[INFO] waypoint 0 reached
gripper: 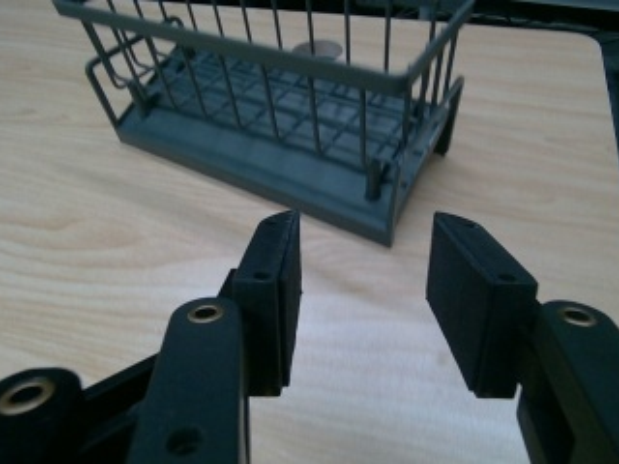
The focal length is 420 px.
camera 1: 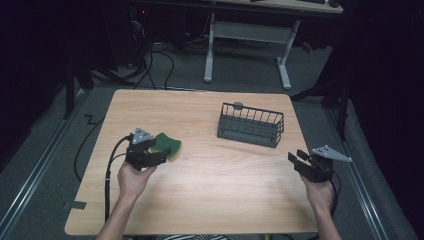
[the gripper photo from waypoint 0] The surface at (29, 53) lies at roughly 45.7 cm from the camera.
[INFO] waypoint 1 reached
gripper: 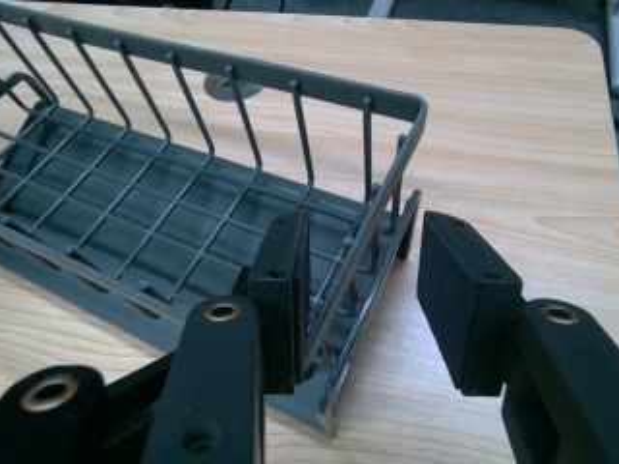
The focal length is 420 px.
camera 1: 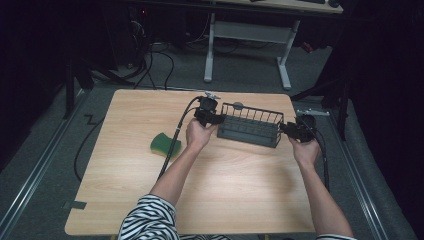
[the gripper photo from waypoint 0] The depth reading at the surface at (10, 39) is 48.4 cm.
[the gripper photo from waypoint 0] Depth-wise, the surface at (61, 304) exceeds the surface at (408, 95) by 6.6 cm.
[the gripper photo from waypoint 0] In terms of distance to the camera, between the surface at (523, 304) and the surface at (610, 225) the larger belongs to the surface at (610, 225).
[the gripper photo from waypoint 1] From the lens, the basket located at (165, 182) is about 23.0 cm away.
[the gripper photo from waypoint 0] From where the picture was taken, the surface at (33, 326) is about 22.8 cm away.
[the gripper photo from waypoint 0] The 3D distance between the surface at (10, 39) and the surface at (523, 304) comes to 59.9 cm.
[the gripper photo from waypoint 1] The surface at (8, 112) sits 32.2 cm from the camera.
